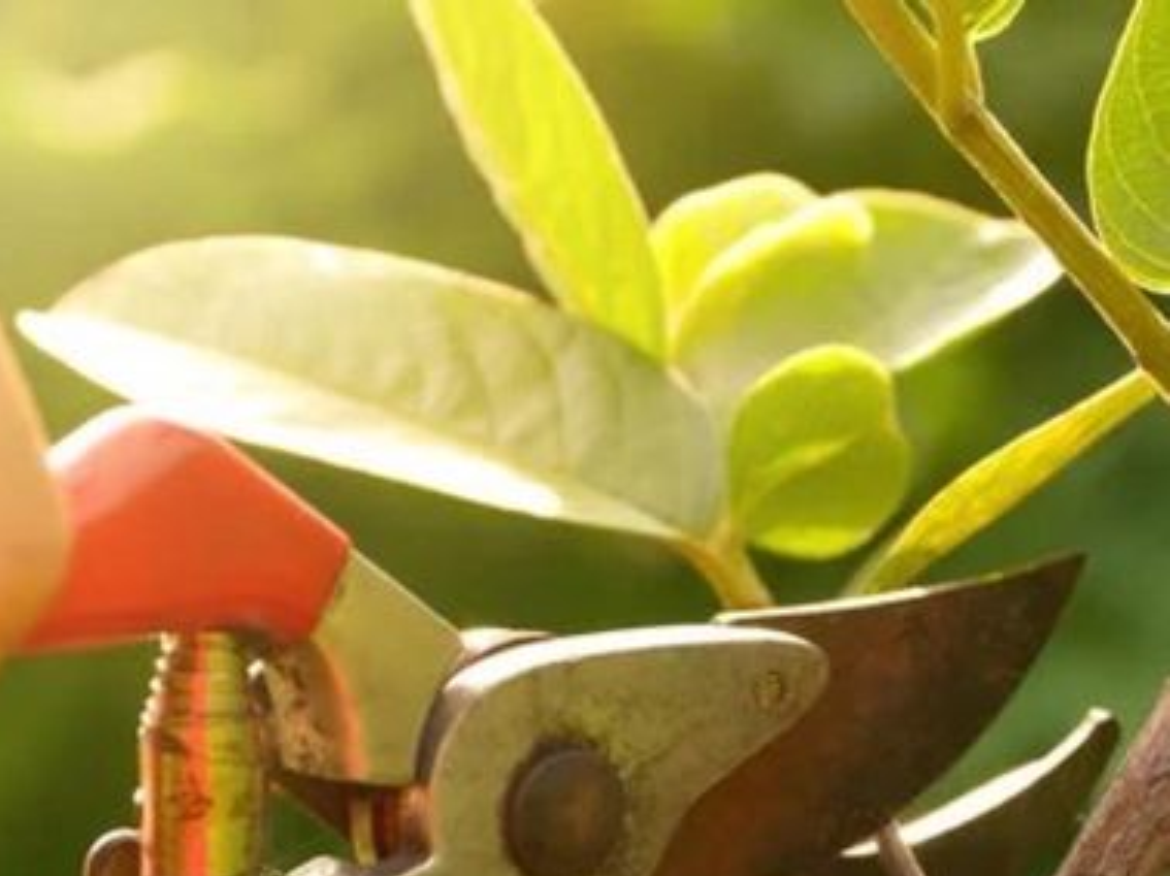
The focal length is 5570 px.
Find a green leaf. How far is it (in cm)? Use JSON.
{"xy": [400, 376], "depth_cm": 51.2}
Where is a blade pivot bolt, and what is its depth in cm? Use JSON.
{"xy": [564, 815], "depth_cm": 52.1}
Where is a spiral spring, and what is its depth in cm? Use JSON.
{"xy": [202, 809], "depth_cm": 51.6}
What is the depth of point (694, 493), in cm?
52.3
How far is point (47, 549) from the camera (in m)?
0.471
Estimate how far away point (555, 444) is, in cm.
51.5
